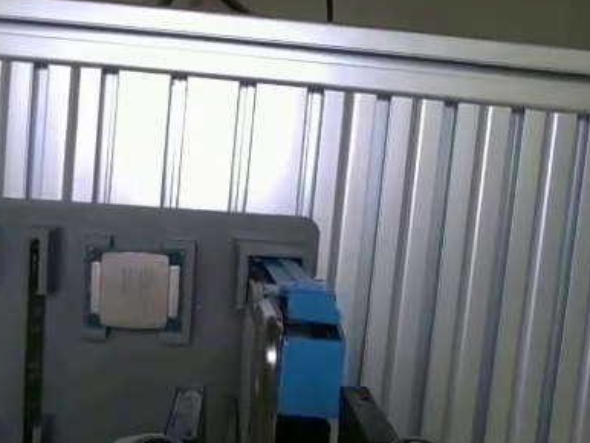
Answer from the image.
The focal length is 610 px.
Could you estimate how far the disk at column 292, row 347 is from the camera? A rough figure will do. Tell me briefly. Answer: The camera is 198mm from the disk at column 292, row 347.
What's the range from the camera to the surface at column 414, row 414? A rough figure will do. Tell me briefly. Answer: That's 372mm.
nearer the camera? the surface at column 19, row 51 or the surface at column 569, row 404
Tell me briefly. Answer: the surface at column 19, row 51
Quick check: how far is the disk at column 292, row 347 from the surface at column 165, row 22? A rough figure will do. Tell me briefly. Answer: It comes to 220mm.
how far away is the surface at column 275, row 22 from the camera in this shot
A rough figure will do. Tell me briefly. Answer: About 346mm.
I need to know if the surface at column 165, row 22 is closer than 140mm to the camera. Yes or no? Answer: No
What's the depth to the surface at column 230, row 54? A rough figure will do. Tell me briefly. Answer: Somewhere near 345mm.
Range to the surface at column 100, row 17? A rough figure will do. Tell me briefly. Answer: Looks like 332mm.
